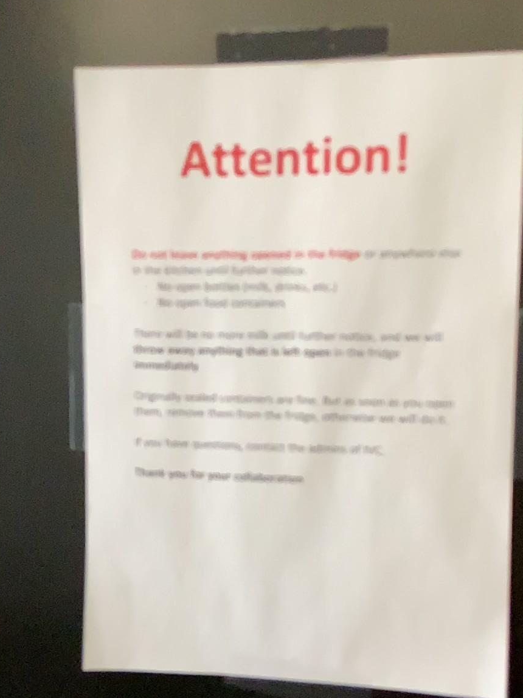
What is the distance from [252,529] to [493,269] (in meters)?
0.17

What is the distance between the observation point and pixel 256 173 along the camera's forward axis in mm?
462

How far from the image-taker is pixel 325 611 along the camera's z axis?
466 mm

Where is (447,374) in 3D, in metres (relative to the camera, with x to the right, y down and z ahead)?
(0.09, 0.01, 0.45)

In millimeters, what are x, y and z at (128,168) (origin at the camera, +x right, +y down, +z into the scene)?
(-65, -87, 474)

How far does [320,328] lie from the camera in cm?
46

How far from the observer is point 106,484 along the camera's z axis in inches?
19.1

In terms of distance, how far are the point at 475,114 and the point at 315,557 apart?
22cm

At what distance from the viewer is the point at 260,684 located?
0.48m

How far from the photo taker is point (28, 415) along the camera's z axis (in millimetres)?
494

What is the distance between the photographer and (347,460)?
459mm

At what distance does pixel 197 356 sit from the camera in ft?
1.55

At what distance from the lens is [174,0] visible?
466 millimetres

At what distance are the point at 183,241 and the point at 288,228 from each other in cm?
5

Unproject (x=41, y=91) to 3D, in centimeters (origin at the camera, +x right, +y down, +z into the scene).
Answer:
(-11, -13, 48)
